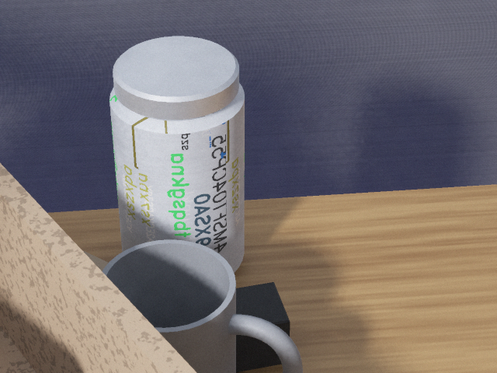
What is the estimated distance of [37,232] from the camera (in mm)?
511

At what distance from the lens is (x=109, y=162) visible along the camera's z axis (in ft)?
3.73

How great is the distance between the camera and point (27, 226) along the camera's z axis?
1.700ft

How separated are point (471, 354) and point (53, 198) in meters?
0.64

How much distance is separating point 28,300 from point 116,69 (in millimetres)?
133

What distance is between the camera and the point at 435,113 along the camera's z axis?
1146mm

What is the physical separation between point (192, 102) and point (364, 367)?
17.6 centimetres

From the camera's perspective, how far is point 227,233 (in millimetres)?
637

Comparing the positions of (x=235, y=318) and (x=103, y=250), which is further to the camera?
(x=103, y=250)

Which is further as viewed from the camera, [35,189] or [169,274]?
[35,189]

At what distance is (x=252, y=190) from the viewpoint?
3.874 feet

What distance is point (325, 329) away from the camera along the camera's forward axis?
2.072ft

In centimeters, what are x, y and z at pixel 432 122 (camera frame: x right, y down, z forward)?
(19.4, -6.8, 115.3)

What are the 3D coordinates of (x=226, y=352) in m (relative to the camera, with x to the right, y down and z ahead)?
(-0.011, 0.081, 0.536)

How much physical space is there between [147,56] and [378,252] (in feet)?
0.65

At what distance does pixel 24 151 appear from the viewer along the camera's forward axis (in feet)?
3.67

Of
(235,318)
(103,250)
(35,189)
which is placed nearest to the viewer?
(235,318)

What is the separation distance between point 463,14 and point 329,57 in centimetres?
13.9

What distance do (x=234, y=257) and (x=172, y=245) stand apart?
10.2cm

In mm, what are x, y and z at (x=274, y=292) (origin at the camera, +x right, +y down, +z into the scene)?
(14, 59, 607)

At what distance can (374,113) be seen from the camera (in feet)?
3.73

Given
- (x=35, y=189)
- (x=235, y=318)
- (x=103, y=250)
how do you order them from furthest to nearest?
1. (x=35, y=189)
2. (x=103, y=250)
3. (x=235, y=318)
